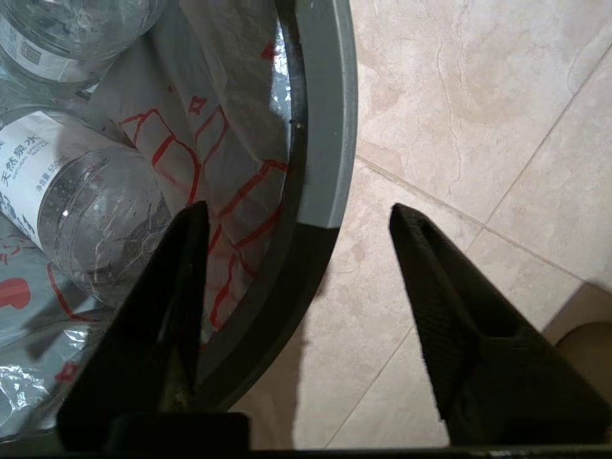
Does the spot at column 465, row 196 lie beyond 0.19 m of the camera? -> Yes.
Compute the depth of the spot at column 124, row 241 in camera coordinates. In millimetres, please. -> About 160 mm.
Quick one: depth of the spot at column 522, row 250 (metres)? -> About 0.505 m.
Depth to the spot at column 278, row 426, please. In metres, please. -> About 0.533 m.
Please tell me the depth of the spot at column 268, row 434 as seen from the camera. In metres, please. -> About 0.533 m.
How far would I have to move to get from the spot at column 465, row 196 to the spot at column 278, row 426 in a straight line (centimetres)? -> About 36.8 cm.
